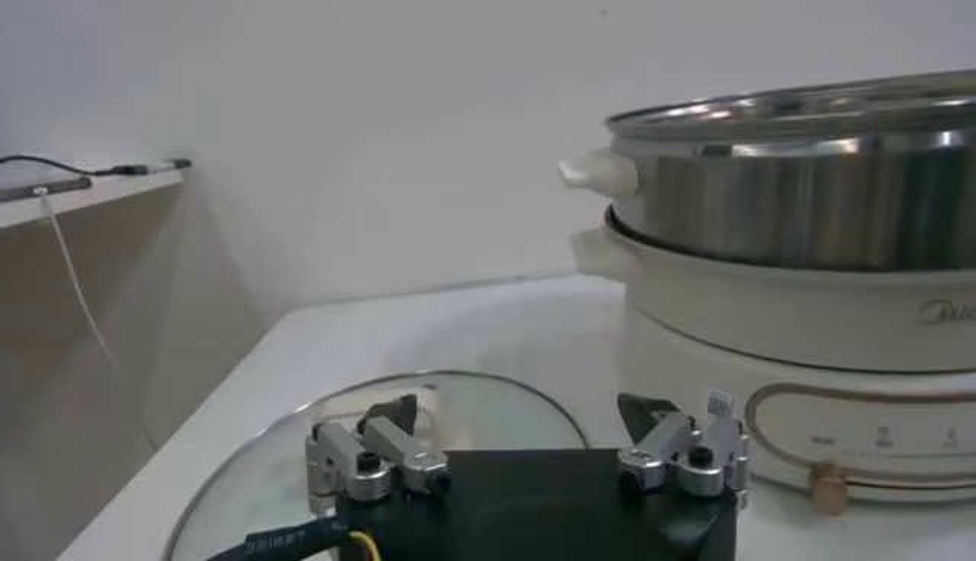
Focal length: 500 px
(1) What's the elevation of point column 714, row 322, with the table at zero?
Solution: 10.5 cm
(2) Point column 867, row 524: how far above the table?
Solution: 0.0 cm
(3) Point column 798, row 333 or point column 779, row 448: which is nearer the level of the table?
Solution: point column 779, row 448
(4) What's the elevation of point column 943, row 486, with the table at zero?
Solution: 2.4 cm
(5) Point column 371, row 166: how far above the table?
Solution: 18.0 cm
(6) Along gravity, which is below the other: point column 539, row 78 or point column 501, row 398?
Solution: point column 501, row 398
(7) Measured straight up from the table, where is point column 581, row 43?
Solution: 29.0 cm
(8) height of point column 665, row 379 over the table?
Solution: 5.0 cm
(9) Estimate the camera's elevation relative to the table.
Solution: 24.3 cm
